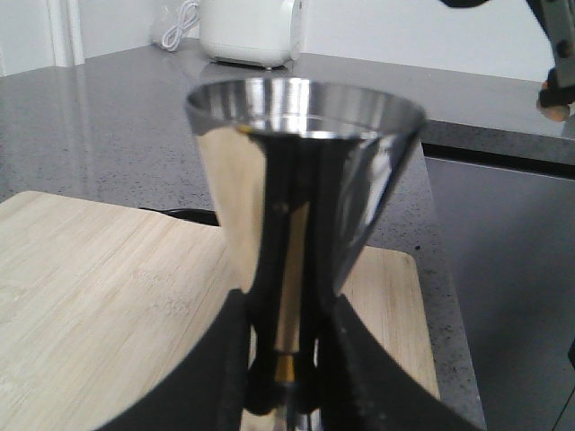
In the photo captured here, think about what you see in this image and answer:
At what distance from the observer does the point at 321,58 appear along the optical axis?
1.145 meters

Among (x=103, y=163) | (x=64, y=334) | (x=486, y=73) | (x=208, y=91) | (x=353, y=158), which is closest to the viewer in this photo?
(x=353, y=158)

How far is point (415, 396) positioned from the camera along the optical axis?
6.4 centimetres

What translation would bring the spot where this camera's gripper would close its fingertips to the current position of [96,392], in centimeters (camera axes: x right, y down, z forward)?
(-7.5, 4.4, 6.0)

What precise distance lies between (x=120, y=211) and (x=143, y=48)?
823mm

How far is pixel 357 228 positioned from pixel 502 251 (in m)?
0.758

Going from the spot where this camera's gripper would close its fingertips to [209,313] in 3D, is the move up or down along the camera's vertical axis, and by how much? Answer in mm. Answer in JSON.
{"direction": "down", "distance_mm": 25}

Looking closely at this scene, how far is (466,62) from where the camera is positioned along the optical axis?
1.165m

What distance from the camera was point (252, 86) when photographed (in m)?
0.110

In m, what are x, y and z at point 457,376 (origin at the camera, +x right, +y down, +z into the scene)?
(0.086, 0.091, 0.225)

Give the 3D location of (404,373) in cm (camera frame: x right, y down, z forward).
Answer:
(1.8, 2.8, 7.1)

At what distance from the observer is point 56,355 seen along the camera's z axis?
0.191m

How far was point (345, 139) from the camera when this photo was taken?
0.069 meters

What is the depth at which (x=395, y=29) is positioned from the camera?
1155mm

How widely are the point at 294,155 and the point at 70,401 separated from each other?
15.8 cm

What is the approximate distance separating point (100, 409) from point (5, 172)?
296 millimetres

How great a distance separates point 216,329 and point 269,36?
0.883 meters

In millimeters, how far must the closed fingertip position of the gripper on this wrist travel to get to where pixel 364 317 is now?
126

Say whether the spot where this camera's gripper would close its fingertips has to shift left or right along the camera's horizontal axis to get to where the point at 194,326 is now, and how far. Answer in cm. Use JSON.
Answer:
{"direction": "left", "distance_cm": 4.4}

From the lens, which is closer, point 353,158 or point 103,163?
point 353,158

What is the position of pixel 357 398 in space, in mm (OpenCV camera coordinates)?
(10, 29, 65)

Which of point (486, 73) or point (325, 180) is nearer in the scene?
point (325, 180)

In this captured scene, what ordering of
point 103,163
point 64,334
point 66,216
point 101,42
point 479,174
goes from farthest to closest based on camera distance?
point 101,42 → point 479,174 → point 103,163 → point 66,216 → point 64,334

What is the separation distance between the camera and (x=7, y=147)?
0.439 m

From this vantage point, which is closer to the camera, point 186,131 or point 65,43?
point 186,131

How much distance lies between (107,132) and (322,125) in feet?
1.482

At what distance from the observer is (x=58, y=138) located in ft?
1.556
